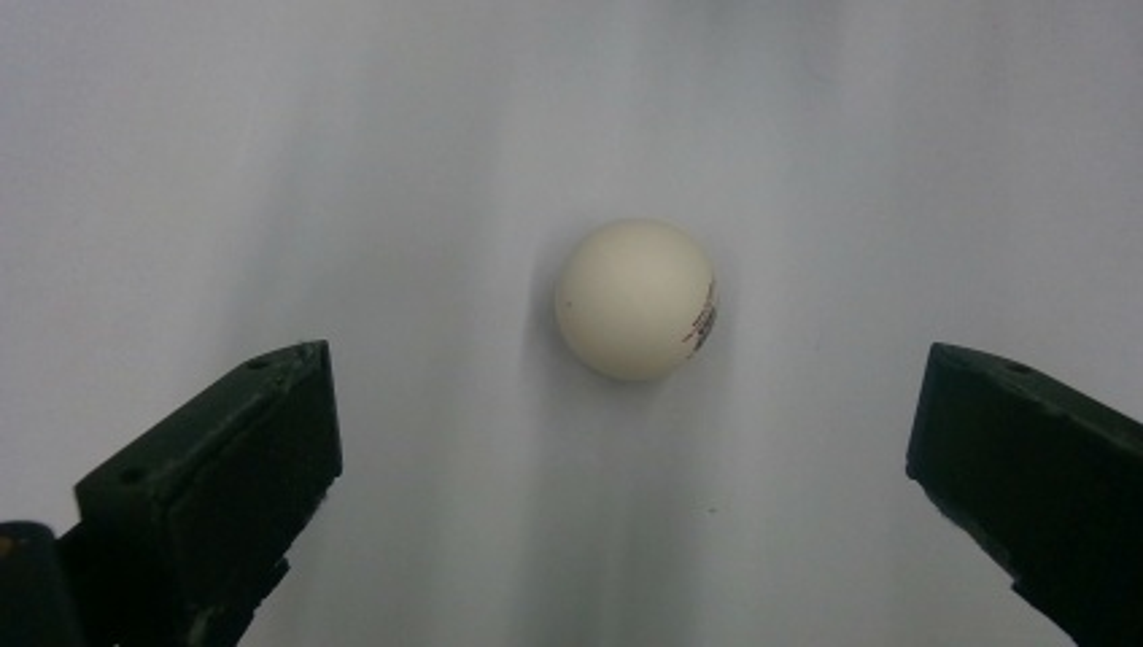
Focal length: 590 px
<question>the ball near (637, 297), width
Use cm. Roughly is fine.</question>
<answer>4cm.</answer>
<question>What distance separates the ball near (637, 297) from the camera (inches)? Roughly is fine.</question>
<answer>5in.</answer>
